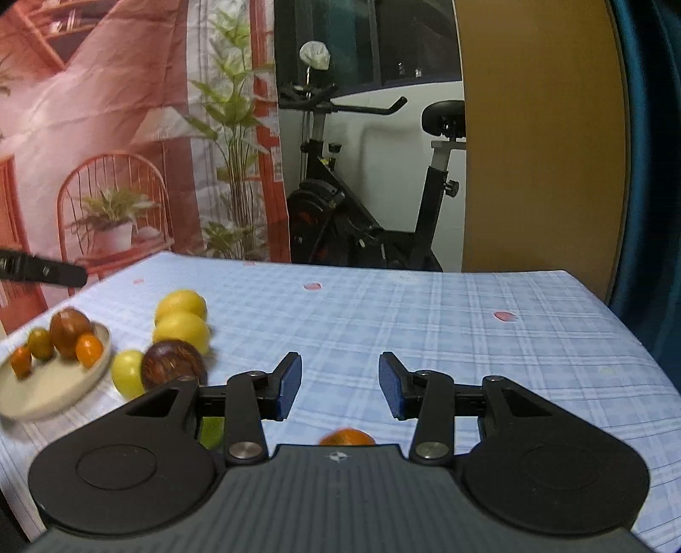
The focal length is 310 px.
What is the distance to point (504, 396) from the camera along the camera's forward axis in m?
0.077

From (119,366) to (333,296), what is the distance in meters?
0.286

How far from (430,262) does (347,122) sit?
94.1 centimetres

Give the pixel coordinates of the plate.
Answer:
(55, 383)

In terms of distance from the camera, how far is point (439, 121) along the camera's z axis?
83.4 cm

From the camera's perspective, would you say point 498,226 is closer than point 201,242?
Yes

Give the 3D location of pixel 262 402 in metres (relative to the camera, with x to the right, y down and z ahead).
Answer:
(-0.021, 0.037, 0.090)

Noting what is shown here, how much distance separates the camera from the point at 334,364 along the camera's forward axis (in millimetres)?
295

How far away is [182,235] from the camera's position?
1139 mm

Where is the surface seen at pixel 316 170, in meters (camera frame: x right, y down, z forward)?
(-0.078, -0.506, 1.429)

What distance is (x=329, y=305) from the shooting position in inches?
16.19

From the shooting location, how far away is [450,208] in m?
1.298

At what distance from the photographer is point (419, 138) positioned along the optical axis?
4.436ft

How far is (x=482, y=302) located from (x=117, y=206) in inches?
44.59

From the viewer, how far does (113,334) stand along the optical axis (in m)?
0.365

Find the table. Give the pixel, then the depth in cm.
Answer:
[425,323], 34.7 cm

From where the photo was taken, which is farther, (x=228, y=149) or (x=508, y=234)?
(x=228, y=149)

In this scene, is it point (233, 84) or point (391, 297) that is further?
point (233, 84)

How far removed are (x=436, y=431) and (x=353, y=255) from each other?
1.313 metres
